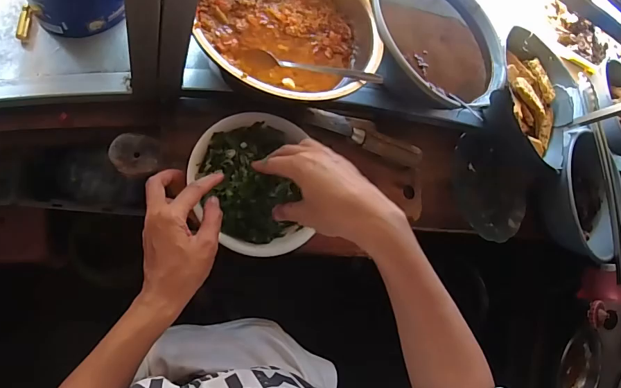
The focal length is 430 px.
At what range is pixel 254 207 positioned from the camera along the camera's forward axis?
1.498ft

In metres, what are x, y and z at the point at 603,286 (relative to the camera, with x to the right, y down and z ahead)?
(0.778, 0.190, 0.898)

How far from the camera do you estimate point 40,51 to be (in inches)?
17.85

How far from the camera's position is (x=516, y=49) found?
704mm

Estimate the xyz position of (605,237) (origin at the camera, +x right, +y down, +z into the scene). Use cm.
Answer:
(59.0, 5.3, 69.1)

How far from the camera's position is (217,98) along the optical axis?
516 millimetres

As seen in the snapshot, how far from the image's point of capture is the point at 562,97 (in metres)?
0.69

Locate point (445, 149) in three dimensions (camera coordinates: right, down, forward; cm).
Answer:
(23.0, -8.0, 69.6)

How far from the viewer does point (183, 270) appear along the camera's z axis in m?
0.35

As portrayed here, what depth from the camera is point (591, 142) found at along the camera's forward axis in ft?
2.52

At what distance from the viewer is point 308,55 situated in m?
0.52

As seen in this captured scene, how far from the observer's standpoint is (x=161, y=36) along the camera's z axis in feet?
1.23

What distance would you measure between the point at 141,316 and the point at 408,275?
22.6 cm
